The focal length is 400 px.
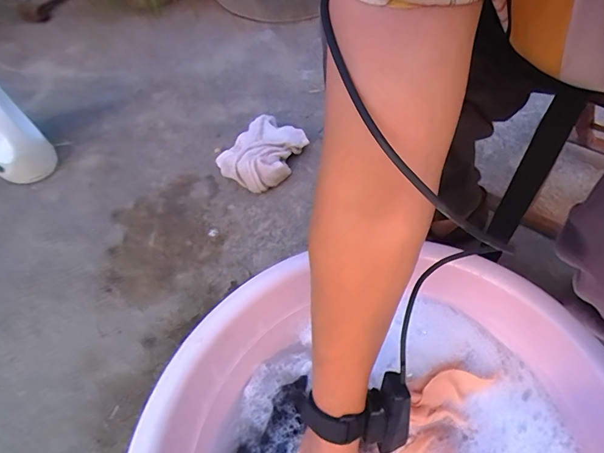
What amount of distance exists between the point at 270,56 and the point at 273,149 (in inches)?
20.40

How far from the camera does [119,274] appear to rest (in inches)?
28.58

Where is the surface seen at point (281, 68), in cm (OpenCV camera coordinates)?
(-5.5, -44.7, 114.8)

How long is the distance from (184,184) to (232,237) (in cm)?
19.4

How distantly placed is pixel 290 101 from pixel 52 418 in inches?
31.58

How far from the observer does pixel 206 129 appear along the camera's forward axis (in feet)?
3.216

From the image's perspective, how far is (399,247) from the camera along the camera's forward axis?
0.277 metres

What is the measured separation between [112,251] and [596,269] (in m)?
0.723

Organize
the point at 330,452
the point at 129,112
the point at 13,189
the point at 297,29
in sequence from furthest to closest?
the point at 297,29
the point at 129,112
the point at 13,189
the point at 330,452

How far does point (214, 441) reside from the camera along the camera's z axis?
0.449m

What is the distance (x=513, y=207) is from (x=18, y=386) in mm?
717

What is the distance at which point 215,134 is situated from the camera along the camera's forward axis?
971 mm

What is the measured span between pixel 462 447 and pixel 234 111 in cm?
90.2

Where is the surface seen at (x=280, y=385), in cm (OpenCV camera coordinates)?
(-2.4, 18.9, 48.5)

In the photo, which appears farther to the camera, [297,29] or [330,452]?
[297,29]

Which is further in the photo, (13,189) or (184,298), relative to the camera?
(13,189)

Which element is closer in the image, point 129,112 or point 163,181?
point 163,181

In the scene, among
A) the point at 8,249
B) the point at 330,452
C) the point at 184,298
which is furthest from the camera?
the point at 8,249

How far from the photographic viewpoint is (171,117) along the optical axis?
103.7cm

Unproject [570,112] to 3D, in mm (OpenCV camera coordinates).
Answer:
(248, -105, 352)

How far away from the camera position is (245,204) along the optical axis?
31.75 inches

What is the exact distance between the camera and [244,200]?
0.816 m

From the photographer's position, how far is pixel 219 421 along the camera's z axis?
0.459 metres
